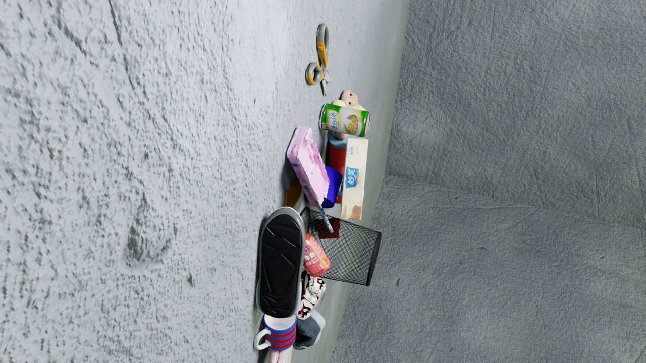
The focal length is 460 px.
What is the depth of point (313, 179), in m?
0.99
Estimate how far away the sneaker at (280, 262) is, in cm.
98.2
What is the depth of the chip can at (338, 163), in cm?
139.3
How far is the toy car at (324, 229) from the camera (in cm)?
140.4
